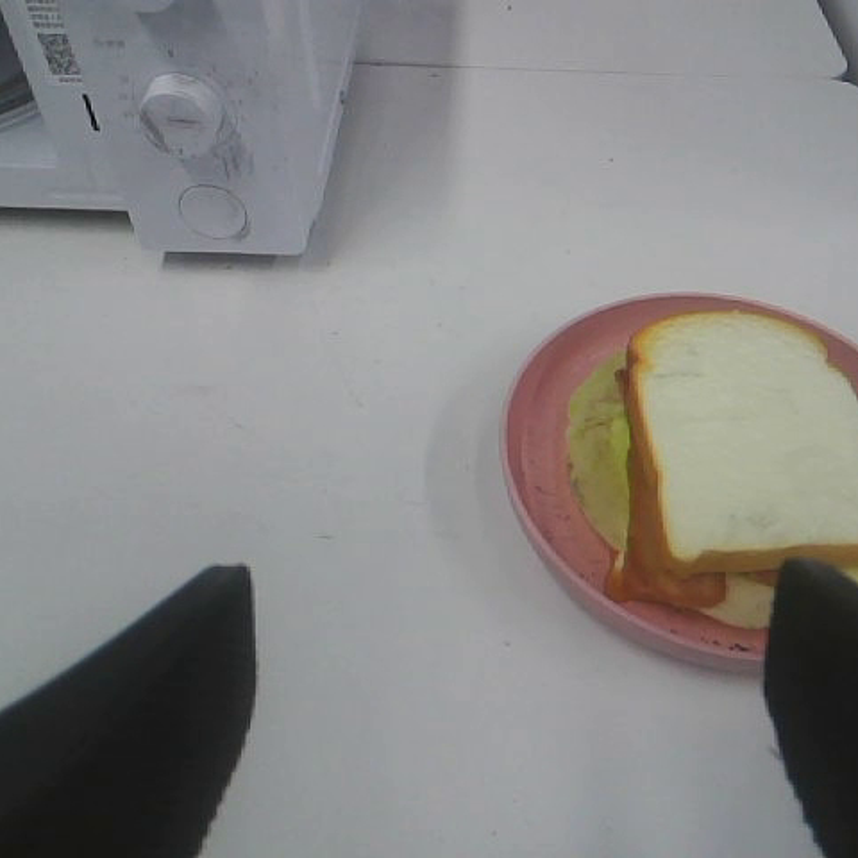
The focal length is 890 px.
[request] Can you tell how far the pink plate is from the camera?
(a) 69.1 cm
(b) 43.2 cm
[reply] b
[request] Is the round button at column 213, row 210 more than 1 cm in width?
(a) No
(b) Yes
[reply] b
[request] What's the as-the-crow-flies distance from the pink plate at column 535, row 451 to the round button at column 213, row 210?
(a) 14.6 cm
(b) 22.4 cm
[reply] b
